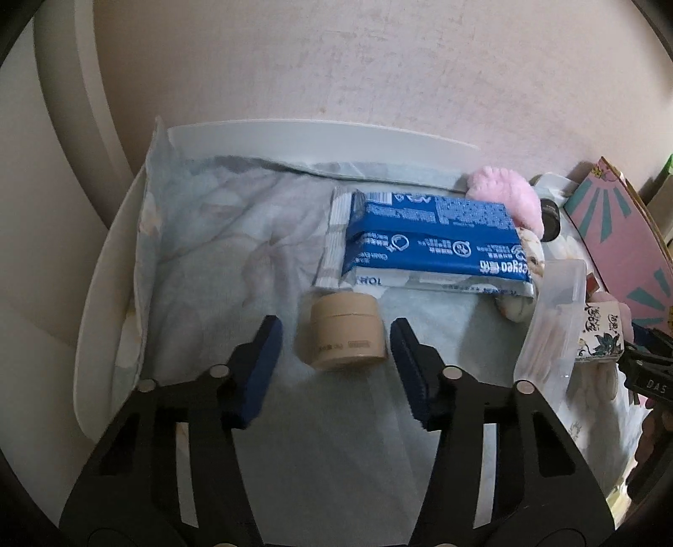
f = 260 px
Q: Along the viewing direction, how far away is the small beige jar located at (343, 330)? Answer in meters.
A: 0.112 meters
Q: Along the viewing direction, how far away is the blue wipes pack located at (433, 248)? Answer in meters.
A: 0.140 meters
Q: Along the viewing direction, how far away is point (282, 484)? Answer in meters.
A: 0.090 meters
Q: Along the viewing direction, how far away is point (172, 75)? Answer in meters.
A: 0.108 meters
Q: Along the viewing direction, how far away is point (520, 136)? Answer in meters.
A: 0.180 meters
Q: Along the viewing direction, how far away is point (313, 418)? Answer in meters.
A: 0.112 meters
